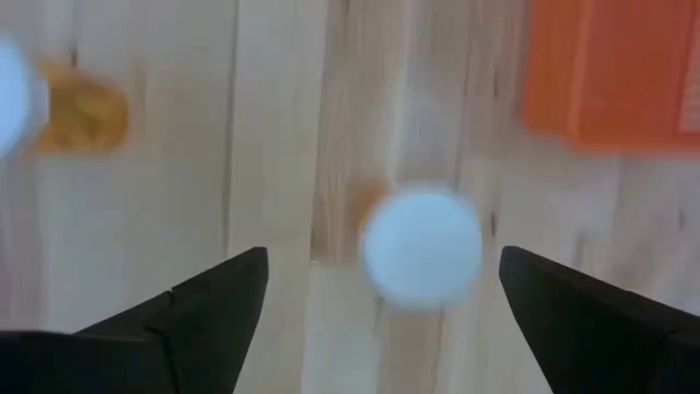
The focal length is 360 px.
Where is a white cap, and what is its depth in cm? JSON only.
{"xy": [421, 235], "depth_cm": 12.7}
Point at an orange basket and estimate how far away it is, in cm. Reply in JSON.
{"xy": [610, 91], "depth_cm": 19.2}
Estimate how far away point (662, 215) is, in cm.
20.7
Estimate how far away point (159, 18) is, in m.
0.17
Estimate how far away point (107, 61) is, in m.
0.17
